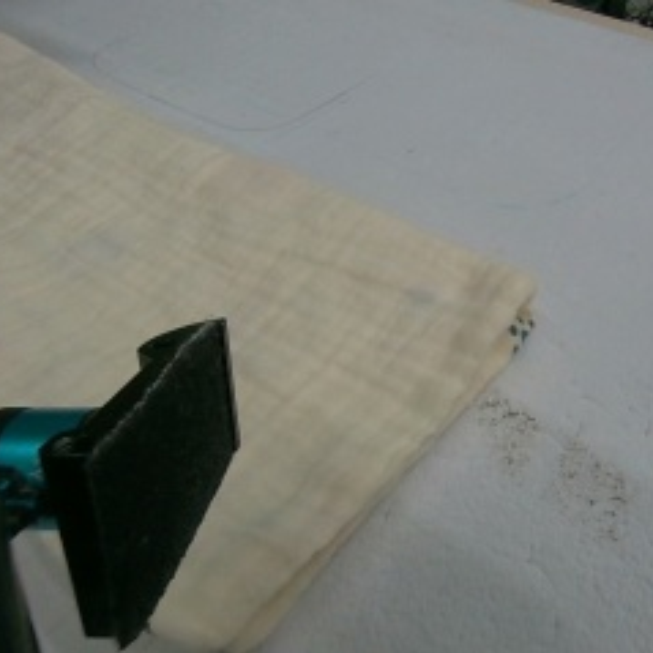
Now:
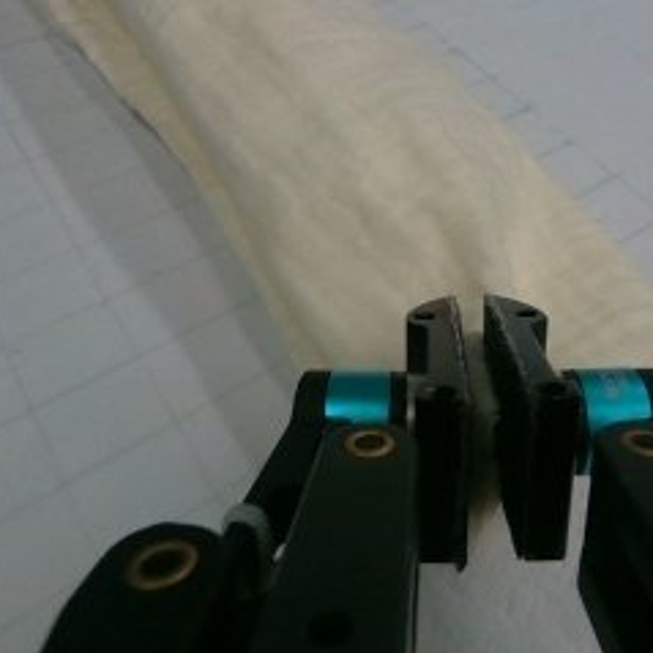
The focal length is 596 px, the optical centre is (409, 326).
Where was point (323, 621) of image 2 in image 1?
on the gripper
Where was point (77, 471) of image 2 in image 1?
out of view
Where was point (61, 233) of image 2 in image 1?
out of view
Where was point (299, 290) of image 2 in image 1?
hidden
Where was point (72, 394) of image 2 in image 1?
out of view
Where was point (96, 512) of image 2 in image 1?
out of view
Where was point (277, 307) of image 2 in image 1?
hidden
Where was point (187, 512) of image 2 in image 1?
out of view
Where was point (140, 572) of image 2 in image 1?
on the gripper
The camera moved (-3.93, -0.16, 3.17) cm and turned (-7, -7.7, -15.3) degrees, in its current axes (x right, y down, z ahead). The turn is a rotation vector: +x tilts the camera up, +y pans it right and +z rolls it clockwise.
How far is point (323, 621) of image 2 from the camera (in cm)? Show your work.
Same point in image 1: it moves with the camera, so can't triangulate
Estimated depth ≈ 4.6 cm
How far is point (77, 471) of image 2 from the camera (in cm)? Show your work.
Same point in image 1: out of view, so can't triangulate
Estimated depth ≈ 11.9 cm
